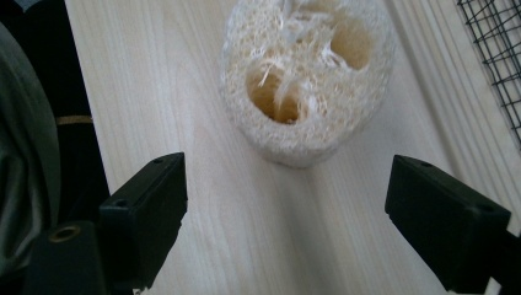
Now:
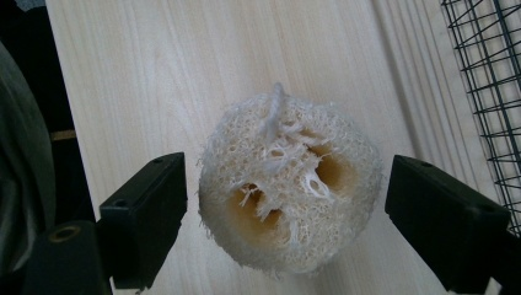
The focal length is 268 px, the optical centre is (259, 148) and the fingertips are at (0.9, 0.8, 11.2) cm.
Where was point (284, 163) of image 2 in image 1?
[301, 32]
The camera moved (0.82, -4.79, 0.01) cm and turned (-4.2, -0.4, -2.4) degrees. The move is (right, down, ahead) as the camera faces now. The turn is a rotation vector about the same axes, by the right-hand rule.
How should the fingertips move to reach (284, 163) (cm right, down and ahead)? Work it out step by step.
In image 1: (301, 32)
Lens distortion: small
Without the rotation = (301, 32) rotated by (4.2, 0.4, 2.4) degrees = (310, 10)
Shift in y = 10 - 163 = -153 px
Pixels from centre = 10 - 148 = -138 px
Depth = (focal length · move down - pixels from centre · move ahead) / shift = (268 · (-4.79) - (-138) · 0.01) / (-153) = (-1283.72 - (-1.38)) / (-153) = -1282.34 / (-153) = 8.4 cm
Right of the camera = (x - centre x) · depth / focal length = (284 - 259) · 8.4 / 268 = 0.8 cm
Down from the camera = (y - centre y) · depth / focal length = (163 - 148) · 8.4 / 268 = 0.5 cm
Offset = (right, down, depth) - fingertips = (0.8, 0.5, 8.4) - (0.9, 0.8, 11.2) = (-0.1, -0.3, -2.8) cm
Between the fingers? maybe
